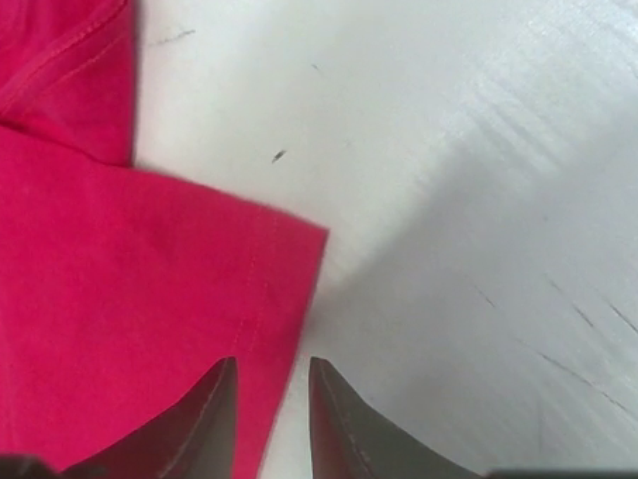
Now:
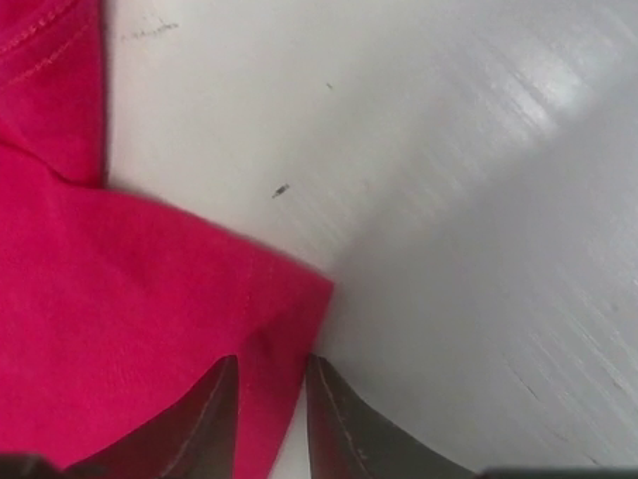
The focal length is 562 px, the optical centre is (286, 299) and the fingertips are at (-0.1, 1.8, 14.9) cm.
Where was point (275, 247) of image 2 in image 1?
[278, 204]
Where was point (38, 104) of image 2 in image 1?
[82, 97]
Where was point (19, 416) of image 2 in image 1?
[45, 391]
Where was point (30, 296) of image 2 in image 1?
[63, 271]
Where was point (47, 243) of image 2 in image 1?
[81, 220]
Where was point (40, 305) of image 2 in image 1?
[72, 279]
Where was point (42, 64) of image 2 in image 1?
[88, 63]
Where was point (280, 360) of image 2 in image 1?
[283, 305]
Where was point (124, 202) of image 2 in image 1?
[150, 179]
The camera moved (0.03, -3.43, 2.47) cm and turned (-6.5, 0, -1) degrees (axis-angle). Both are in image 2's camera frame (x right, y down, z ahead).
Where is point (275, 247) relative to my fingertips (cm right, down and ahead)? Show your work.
In image 1: (278, 204)
Lens distortion: small
Corrected for the turn = (278, 204) rotated by (6.5, 0, 1) degrees = (280, 137)
Disparity in y = 137 − 247 = -110 px
Pixels from centre = 137 − 299 = -162 px
Depth = (focal length × move down − pixels from centre × move ahead) / disparity = (562 × (-3.43) − (-162) × 2.47) / (-110) = (-1927.66 − (-400.14)) / (-110) = -1527.52 / (-110) = 13.9 cm
Right of the camera = (x − centre x) × depth / focal length = (275 − 286) × 13.9 / 562 = -0.3 cm
Down from the camera = (y − centre y) × depth / focal length = (247 − 299) × 13.9 / 562 = -1.3 cm
Offset = (right, down, depth) − fingertips = (-0.3, -1.3, 13.9) − (-0.1, 1.8, 14.9) = (-0.2, -3.1, -1.0) cm
Between the fingers? no
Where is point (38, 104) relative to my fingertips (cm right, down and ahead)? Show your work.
In image 1: (82, 97)
Lens distortion: small
Corrected for the turn = (82, 97) rotated by (6.5, 0, 1) degrees = (76, 18)
Disparity in y = 18 − 104 = -86 px
Pixels from centre = 18 − 299 = -281 px
Depth = (focal length × move down − pixels from centre × move ahead) / disparity = (562 × (-3.43) − (-281) × 2.47) / (-86) = (-1927.66 − (-694.07)) / (-86) = -1233.59 / (-86) = 14.3 cm
Right of the camera = (x − centre x) × depth / focal length = (38 − 286) × 14.3 / 562 = -6.3 cm
Down from the camera = (y − centre y) × depth / focal length = (104 − 299) × 14.3 / 562 = -5.0 cm
Offset = (right, down, depth) − fingertips = (-6.3, -5.0, 14.3) − (-0.1, 1.8, 14.9) = (-6.2, -6.8, -0.6) cm
Between the fingers? no
